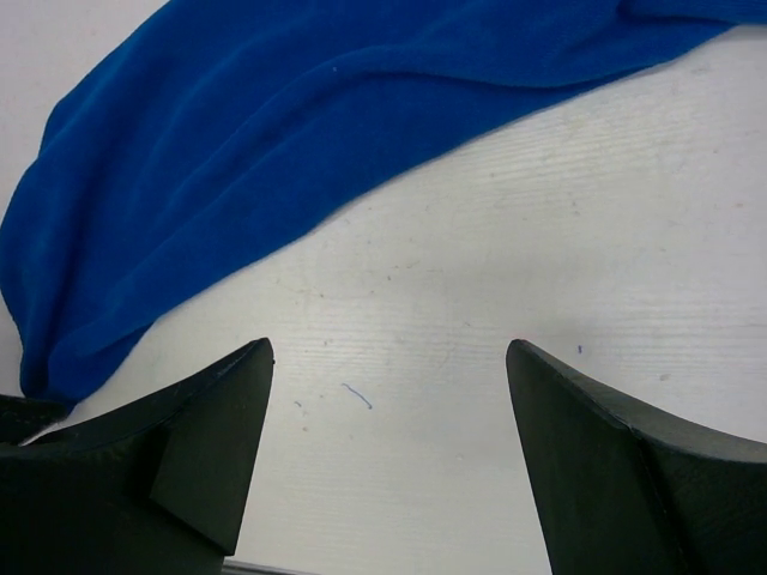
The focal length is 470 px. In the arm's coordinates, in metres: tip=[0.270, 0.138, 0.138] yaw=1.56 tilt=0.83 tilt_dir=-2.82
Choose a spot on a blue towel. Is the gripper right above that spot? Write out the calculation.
Blue towel: at (241, 116)
Going straight down, the gripper lands at: (465, 304)
Error right in the picture ≈ -0.137 m
Error up in the picture ≈ 0.112 m
Picture right, in the arm's axes = (cos(yaw), sin(yaw)) = (cos(1.56), sin(1.56)) = (0.011, 1.000)
Picture up, in the arm's axes = (-sin(yaw), cos(yaw)) = (-1.000, 0.011)
Move = error right × picture right + error up × picture up = -0.137 × (0.011, 1.000) + 0.112 × (-1.000, 0.011) = (-0.114, -0.136) m
New position = tip + move = (0.270, 0.138) + (-0.114, -0.136) = (0.156, 0.002) m
Length of the move = √((-0.114)² + (-0.136)²) = 0.177 m
Lined up (within 0.02 m)? 0.177 ≥ 0.02, so no
